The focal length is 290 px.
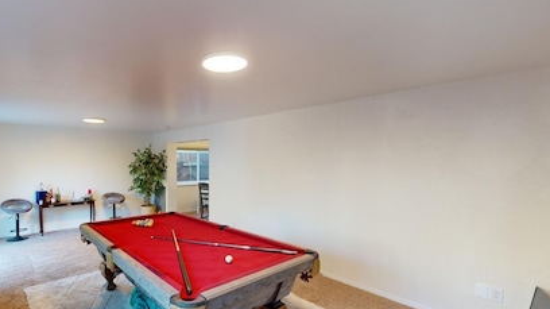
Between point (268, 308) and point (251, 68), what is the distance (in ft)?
5.93

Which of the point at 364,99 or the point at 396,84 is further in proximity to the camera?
the point at 364,99

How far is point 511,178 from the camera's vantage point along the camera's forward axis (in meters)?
2.71

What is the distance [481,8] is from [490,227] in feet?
6.31

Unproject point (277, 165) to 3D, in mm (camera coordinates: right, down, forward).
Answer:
(-44, 168, 4183)

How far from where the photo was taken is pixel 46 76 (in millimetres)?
2018

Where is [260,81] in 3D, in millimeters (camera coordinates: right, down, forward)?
(-168, -616, 2566)

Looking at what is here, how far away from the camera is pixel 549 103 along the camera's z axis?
2.60m

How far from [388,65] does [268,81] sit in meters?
0.88

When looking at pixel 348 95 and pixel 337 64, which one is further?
pixel 348 95

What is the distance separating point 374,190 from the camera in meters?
3.35

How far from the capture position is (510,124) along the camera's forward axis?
107 inches

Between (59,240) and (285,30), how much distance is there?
16.7ft

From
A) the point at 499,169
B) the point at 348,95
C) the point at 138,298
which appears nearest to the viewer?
the point at 138,298

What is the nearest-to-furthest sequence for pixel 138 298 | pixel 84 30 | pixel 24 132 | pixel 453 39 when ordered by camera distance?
pixel 84 30, pixel 453 39, pixel 138 298, pixel 24 132

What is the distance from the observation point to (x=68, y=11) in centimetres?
118

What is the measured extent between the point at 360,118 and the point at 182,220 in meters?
2.32

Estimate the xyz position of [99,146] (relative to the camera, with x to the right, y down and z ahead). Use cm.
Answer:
(-383, -18, 560)

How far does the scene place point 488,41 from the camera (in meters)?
1.98

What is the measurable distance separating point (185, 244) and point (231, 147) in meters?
2.59

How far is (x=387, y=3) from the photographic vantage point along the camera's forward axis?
1412 millimetres

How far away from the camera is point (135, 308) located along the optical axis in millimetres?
2260

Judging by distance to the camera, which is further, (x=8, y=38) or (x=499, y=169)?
(x=499, y=169)
